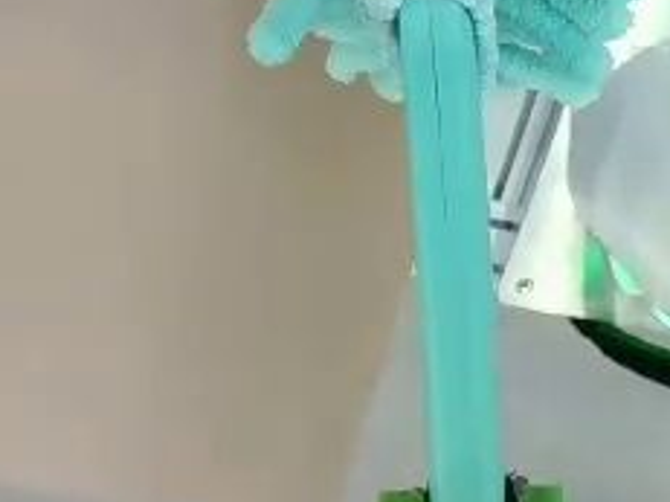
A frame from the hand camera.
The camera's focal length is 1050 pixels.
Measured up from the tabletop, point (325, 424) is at 0.0 centimetres.
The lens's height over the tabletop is 40.5 centimetres.
